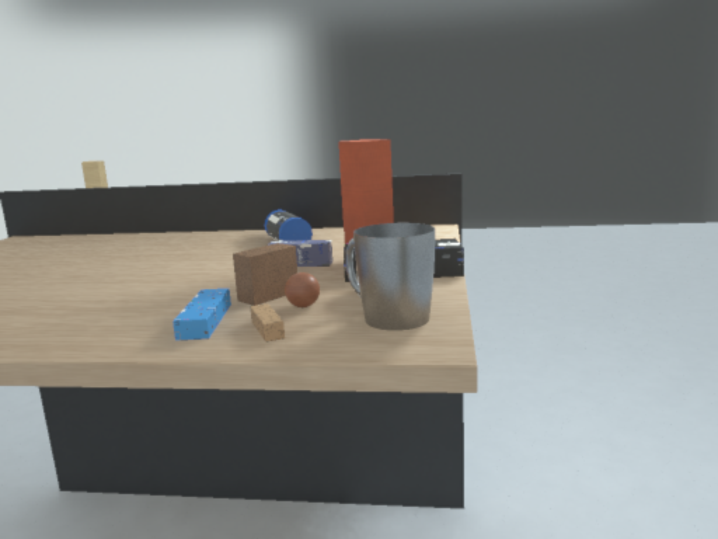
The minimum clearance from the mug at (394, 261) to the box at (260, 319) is 9.9 centimetres.
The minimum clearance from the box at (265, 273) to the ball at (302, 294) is 3.7 centimetres.
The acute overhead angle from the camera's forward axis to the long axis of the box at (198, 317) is 0 degrees.
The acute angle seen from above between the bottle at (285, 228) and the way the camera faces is 21 degrees.
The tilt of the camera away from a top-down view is 76 degrees.
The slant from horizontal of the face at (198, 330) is 90 degrees.
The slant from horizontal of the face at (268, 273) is 90 degrees.
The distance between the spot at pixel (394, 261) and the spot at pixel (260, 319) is 17.2 centimetres.
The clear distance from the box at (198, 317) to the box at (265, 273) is 1.6 centimetres.
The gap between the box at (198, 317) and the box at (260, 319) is 4.2 centimetres.
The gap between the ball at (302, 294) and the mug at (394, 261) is 4.5 centimetres.
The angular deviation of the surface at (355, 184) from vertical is 0 degrees.
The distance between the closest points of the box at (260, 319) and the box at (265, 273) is 6.8 centimetres.
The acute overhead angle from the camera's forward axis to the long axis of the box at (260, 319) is 21 degrees.
